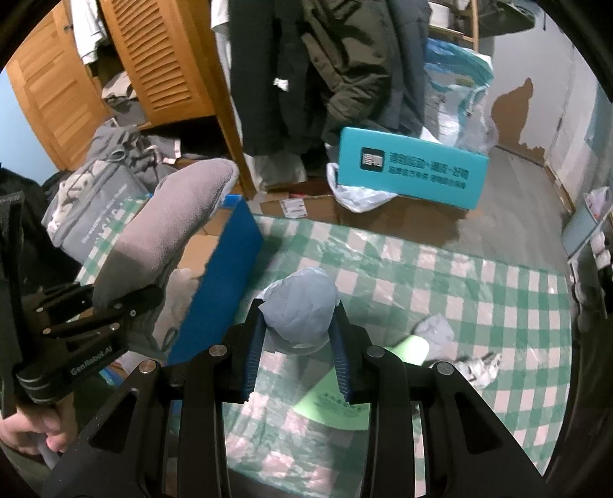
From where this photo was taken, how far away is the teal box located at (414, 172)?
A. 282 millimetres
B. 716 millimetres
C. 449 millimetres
C. 449 millimetres
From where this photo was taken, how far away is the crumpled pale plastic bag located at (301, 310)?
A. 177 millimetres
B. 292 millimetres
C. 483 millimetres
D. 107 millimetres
D. 107 millimetres
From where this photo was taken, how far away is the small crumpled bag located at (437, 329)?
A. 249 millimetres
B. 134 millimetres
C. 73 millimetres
A. 249 millimetres
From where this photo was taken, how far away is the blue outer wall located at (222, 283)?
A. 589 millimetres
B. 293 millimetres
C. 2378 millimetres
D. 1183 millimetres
B. 293 millimetres
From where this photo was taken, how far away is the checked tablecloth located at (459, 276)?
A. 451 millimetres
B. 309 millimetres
B. 309 millimetres
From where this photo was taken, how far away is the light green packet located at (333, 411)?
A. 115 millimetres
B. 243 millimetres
B. 243 millimetres
